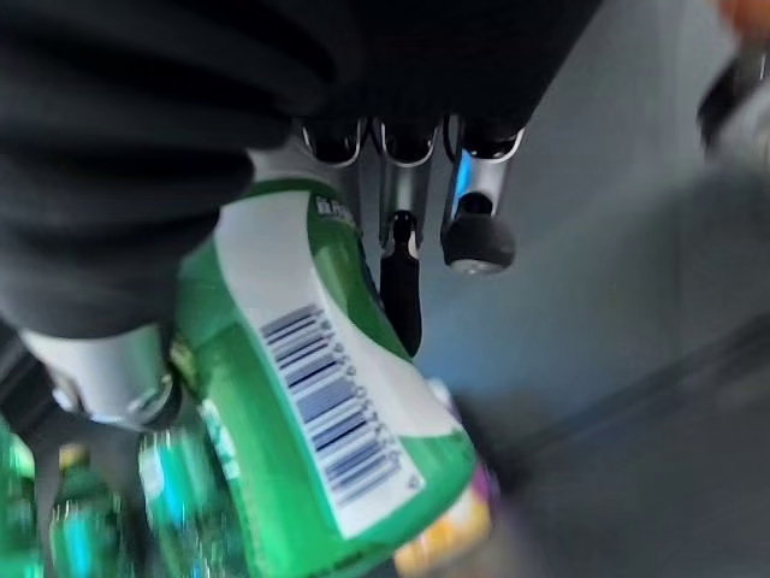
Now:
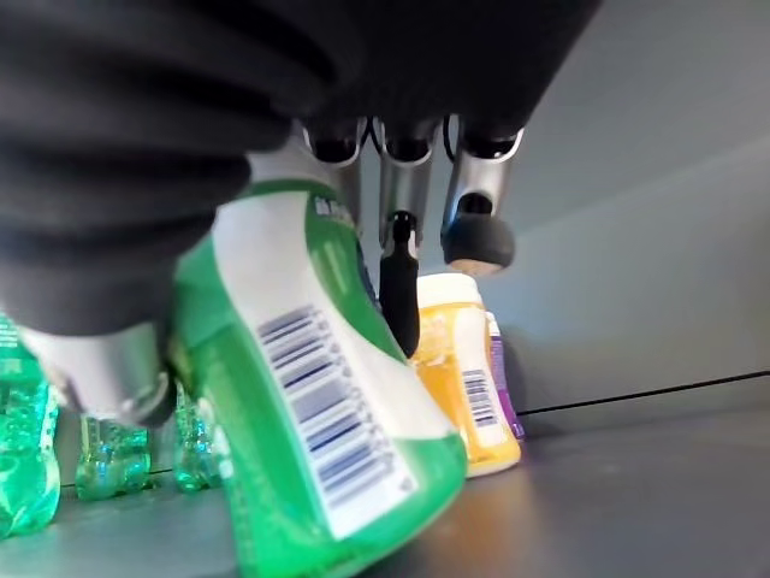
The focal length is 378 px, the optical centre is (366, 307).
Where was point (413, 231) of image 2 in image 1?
on the gripper
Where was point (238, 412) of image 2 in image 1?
moved
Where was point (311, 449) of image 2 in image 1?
moved
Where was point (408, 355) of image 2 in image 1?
on the gripper
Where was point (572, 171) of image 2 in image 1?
hidden
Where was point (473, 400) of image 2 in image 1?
hidden
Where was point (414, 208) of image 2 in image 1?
on the gripper
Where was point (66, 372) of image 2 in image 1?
on the gripper
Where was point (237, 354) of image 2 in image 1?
moved
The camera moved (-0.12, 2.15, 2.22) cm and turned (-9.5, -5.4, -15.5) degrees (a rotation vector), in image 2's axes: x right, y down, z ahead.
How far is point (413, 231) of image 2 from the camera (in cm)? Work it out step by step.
In image 1: it moves with the camera, so can't triangulate
Depth: about 14.2 cm
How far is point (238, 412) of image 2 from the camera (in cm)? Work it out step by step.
In image 1: it moved, so can't triangulate
Depth: about 7.7 cm
